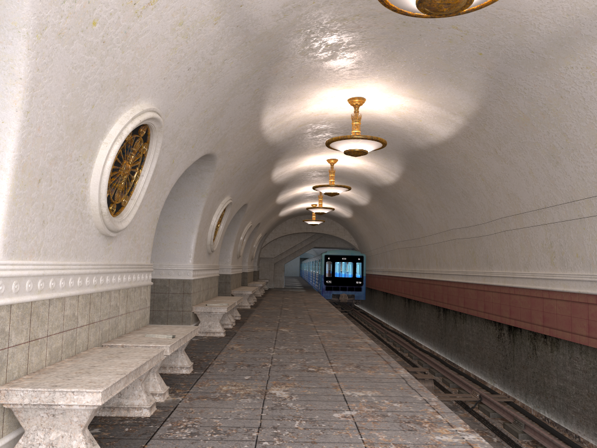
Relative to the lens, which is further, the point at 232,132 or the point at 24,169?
the point at 232,132

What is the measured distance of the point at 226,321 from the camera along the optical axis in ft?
33.4

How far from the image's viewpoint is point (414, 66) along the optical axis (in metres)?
6.99

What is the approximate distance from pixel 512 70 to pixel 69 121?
4.98m

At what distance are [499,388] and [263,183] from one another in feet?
23.3

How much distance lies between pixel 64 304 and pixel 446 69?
542 centimetres

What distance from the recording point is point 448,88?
733 cm

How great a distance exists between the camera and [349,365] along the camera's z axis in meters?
6.57

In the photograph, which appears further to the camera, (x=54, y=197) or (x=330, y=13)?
(x=330, y=13)

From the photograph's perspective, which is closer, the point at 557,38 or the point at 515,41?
the point at 557,38

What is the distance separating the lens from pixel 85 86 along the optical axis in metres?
3.48

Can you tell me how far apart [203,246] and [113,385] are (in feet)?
22.0

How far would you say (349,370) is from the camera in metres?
6.23

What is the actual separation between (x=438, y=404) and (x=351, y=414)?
93 cm

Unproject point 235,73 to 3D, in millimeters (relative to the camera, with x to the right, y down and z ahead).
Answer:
(-708, -1680, 5786)

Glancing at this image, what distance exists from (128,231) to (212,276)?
236 inches

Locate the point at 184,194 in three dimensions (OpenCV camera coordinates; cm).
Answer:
(-191, -49, 868)

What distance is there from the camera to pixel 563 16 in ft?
15.9

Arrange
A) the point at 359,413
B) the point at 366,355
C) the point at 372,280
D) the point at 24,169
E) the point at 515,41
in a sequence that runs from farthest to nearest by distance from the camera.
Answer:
1. the point at 372,280
2. the point at 366,355
3. the point at 515,41
4. the point at 359,413
5. the point at 24,169

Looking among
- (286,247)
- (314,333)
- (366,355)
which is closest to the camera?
(366,355)

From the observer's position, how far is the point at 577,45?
5.08 metres

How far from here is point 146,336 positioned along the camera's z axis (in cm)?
512

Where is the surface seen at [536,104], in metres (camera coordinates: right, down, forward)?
(2.92, -1.47, 6.36)
